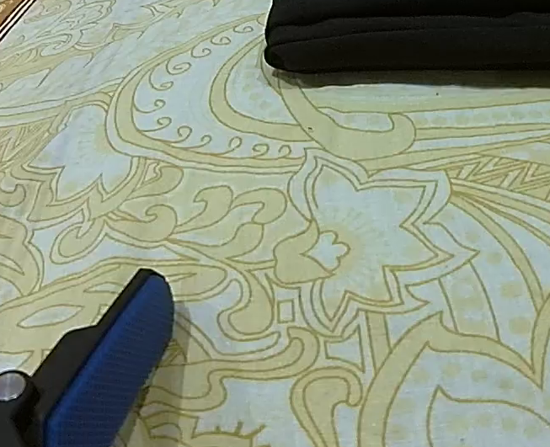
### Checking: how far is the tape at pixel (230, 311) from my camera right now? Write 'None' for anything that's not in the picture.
None

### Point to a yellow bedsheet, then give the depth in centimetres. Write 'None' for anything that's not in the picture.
(393, 191), 14.2 cm

